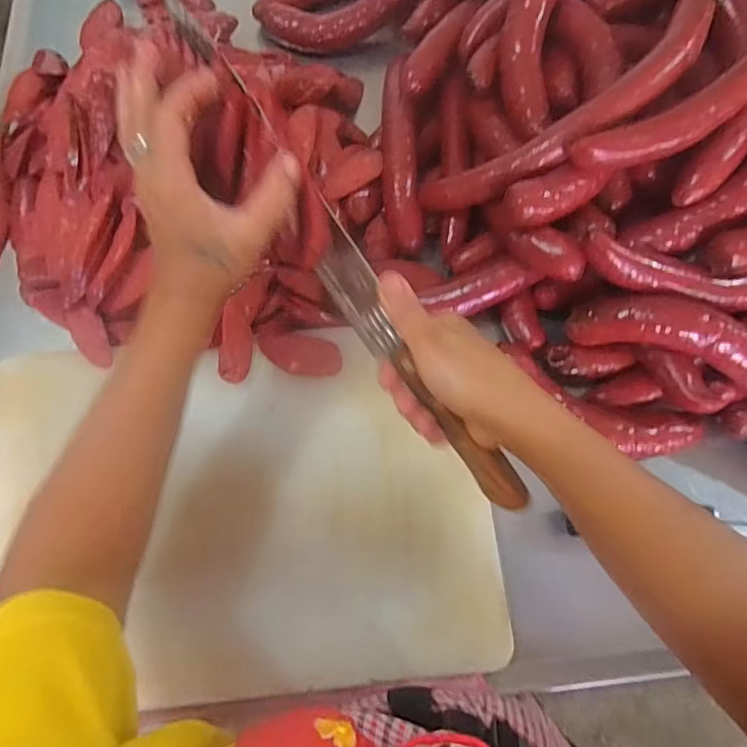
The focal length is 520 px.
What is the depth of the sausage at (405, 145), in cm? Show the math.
Endpoints: (391, 63), (407, 256)
True size: about 20.5 cm
Apparent size = sqrt((407 - 391)^2 + (256 - 63)^2) = 194 px
Distance = focal length * true size / apparent size = 520 * 20.5 / 194 = 54.9 cm
